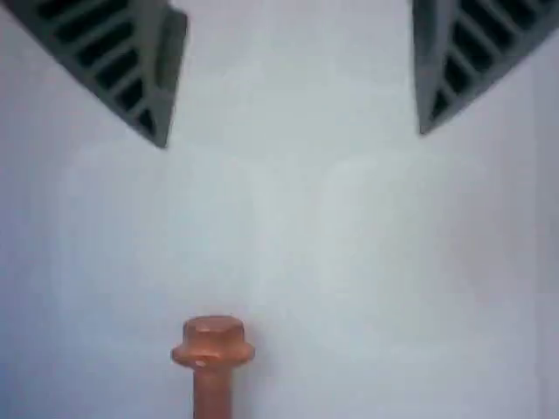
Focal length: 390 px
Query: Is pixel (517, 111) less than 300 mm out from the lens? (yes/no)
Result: yes
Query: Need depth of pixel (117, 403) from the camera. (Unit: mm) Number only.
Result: 241
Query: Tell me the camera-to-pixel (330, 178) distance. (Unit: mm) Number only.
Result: 250
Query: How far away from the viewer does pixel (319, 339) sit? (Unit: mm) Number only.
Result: 235
